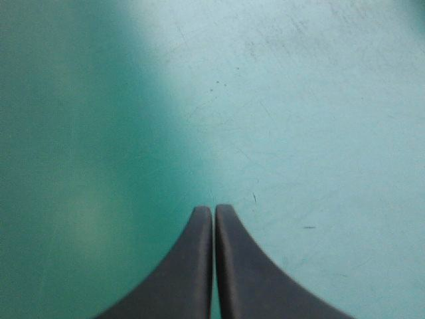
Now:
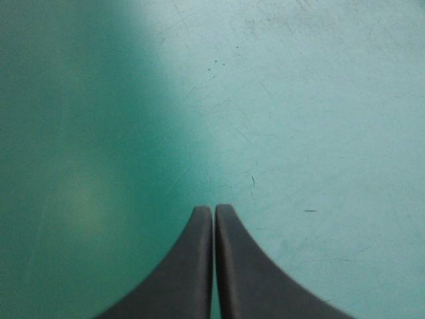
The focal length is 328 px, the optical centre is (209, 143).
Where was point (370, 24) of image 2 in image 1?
[364, 46]
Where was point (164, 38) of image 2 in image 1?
[167, 59]
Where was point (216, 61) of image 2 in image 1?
[217, 82]
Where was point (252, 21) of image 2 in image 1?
[251, 43]
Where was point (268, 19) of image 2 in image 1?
[267, 41]
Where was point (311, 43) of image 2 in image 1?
[308, 65]
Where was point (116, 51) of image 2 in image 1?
[122, 72]
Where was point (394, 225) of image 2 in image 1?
[389, 241]
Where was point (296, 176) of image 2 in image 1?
[295, 193]
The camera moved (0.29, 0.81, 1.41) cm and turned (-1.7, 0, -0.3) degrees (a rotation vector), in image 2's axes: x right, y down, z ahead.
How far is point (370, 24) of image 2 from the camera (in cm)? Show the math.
Match in image 1: (364, 46)
Lens distortion: small
Corrected for the turn = (364, 46) rotated by (1.7, 0, 0.3) degrees = (366, 36)
Parallax in y = 36 - 24 = 12 px
Pixels from centre = 36 - 143 = -107 px
Depth = (focal length · move down - pixels from centre · move ahead) / parallax = (328 · 0.81 - (-107) · 1.41) / 12 = (265.68 - (-150.87)) / 12 = 416.55 / 12 = 34.7 cm
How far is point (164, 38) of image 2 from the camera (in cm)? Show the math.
Match in image 1: (167, 59)
Lens distortion: small
Corrected for the turn = (167, 59) rotated by (1.7, 0, 0.3) degrees = (167, 48)
Parallax in y = 48 - 38 = 10 px
Pixels from centre = 48 - 143 = -95 px
Depth = (focal length · move down - pixels from centre · move ahead) / parallax = (328 · 0.81 - (-95) · 1.41) / 10 = (265.68 - (-133.95)) / 10 = 399.63 / 10 = 40.0 cm
